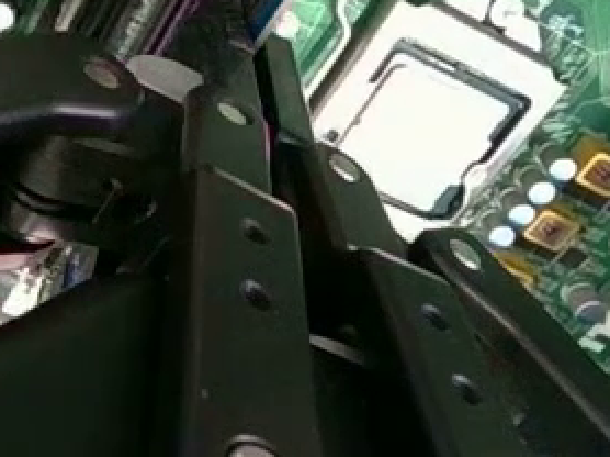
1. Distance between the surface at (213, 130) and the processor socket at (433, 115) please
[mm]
It's about 94 millimetres.
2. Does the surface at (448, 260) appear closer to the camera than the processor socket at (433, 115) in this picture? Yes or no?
Yes
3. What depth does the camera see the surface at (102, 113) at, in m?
0.107 metres from the camera.
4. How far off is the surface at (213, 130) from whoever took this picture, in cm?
Approximately 11.7 centimetres.
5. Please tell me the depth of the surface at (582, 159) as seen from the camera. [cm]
Depth: 21.2 centimetres.
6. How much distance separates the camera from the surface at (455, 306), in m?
About 0.106 metres.
